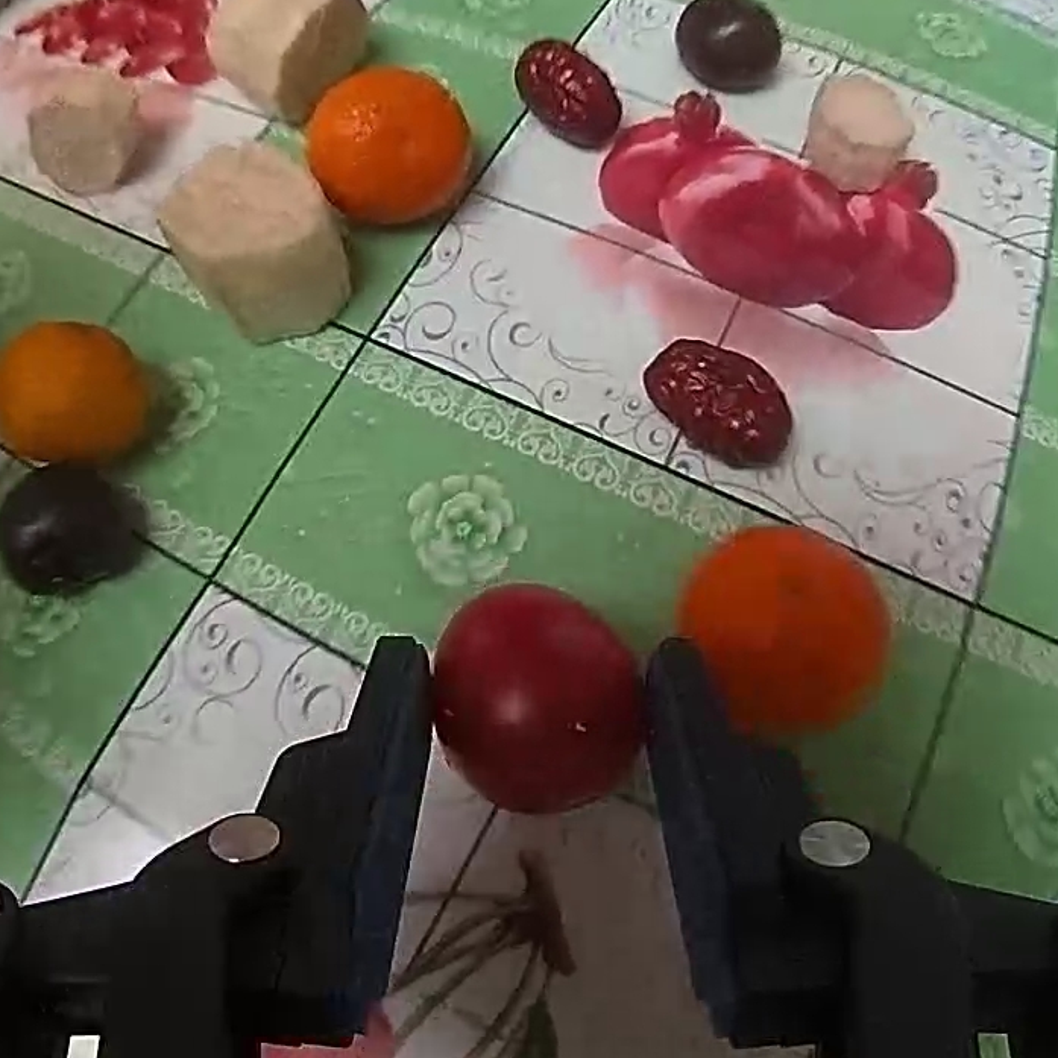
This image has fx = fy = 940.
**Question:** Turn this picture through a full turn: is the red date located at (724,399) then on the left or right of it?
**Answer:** right

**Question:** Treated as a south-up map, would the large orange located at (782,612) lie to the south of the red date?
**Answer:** no

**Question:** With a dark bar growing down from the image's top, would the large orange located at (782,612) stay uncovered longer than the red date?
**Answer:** yes

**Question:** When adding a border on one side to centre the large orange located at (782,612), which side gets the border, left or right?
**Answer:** right

